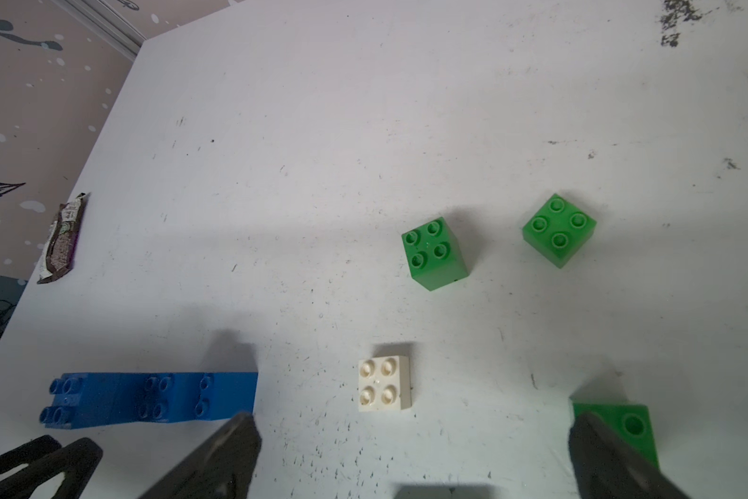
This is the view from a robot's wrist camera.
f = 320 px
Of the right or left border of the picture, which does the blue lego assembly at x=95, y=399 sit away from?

right

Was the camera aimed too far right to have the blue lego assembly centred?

yes

